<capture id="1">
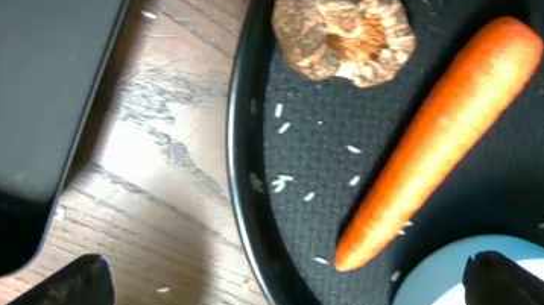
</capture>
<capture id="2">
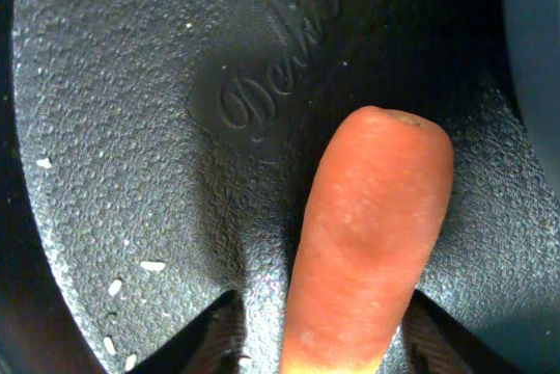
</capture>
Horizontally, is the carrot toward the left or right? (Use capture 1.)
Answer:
right
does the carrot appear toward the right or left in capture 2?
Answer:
right
